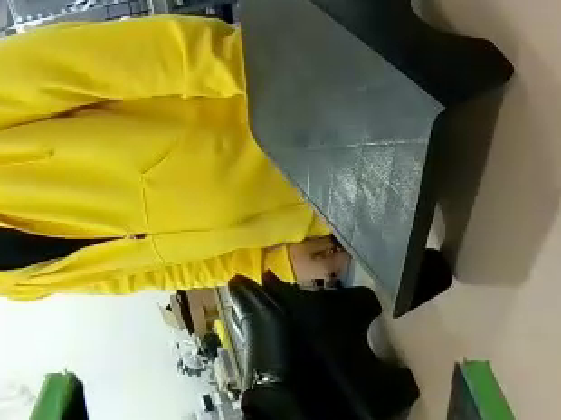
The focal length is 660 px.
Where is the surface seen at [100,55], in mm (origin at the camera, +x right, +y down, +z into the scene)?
(-242, -210, 848)

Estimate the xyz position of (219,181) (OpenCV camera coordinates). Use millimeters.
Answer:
(-84, -39, 914)

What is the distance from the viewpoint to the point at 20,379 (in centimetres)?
605.9

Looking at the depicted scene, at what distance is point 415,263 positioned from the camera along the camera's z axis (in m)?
0.459

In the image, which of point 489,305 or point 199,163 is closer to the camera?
point 489,305

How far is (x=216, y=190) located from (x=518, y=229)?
56.1 cm

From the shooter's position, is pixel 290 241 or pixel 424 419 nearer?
pixel 424 419

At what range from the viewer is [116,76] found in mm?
850

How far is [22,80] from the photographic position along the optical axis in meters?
0.844

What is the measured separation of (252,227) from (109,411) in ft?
18.816

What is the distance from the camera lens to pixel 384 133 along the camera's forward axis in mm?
414

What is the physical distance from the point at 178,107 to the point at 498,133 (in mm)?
569

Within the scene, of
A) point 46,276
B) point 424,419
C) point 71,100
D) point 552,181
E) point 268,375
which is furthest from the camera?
point 46,276

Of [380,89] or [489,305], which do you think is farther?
[489,305]

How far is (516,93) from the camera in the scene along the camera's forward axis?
0.380 m

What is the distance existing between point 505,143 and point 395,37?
0.324 feet

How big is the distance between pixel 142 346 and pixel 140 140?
6001mm

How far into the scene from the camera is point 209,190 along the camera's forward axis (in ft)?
3.000

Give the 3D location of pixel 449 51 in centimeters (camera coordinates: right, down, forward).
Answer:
(10.5, -9.7, 38.8)

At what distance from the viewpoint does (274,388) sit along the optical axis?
0.742m

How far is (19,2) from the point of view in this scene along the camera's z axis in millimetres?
5028

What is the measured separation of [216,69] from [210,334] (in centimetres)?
477.3

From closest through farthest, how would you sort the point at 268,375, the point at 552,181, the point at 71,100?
the point at 552,181
the point at 268,375
the point at 71,100
